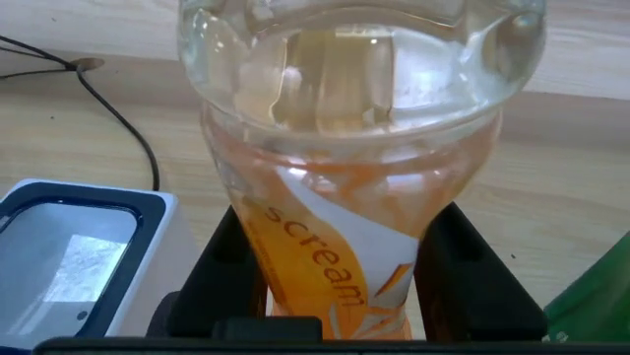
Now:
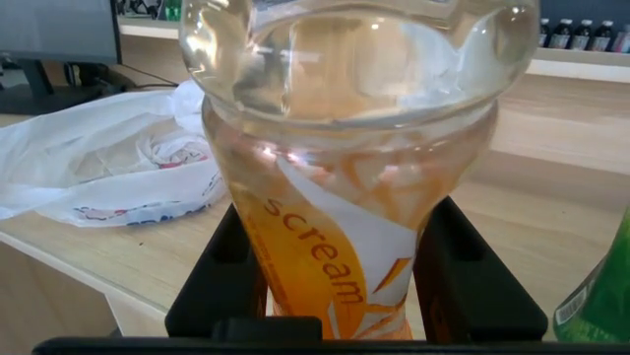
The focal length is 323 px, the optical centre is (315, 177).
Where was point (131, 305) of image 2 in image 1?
out of view
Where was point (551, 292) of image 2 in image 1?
hidden
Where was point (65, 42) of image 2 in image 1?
out of view
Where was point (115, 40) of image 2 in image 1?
out of view
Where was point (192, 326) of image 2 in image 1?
on the gripper
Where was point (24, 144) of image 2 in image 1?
out of view
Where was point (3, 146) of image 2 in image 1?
out of view
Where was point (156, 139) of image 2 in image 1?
out of view
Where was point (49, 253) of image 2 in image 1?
out of view
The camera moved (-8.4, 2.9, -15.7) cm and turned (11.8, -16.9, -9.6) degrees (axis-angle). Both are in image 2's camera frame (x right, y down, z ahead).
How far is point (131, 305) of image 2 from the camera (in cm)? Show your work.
Match in image 1: out of view, so can't triangulate
Depth ≈ 31.1 cm
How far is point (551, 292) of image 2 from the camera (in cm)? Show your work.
Match in image 1: hidden, so can't triangulate
Depth ≈ 31.9 cm
